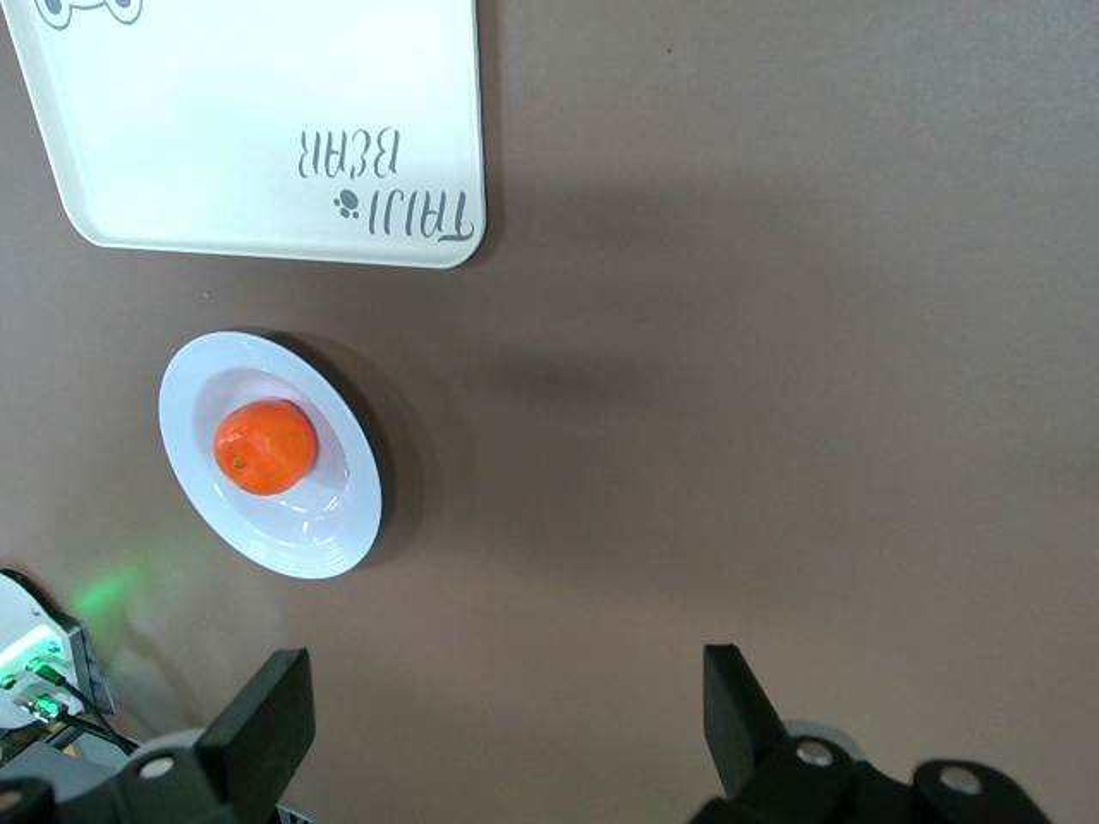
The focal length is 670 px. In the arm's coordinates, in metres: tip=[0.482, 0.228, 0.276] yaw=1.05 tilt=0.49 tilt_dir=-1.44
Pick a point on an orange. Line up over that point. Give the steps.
Orange: pixel (267, 447)
Where the gripper would land: (709, 344)
Gap right in the image ≈ -0.308 m
Gap up in the image ≈ -0.096 m
Image right, in the arm's axes = (cos(yaw), sin(yaw)) = (cos(1.05), sin(1.05)) = (0.498, 0.867)
Image up, in the arm's axes = (-sin(yaw), cos(yaw)) = (-0.867, 0.498)
Move = gap right × image right + gap up × image up = -0.308 × (0.498, 0.867) + (-0.096) × (-0.867, 0.498) = (-0.070, -0.315) m
Goal = tip + move = (0.482, 0.228) + (-0.070, -0.315) = (0.412, -0.087) m
Length of the move = √((-0.070)² + (-0.315)²) = 0.323 m
Already lined up (within 0.02 m)? 0.323 ≥ 0.02, so no
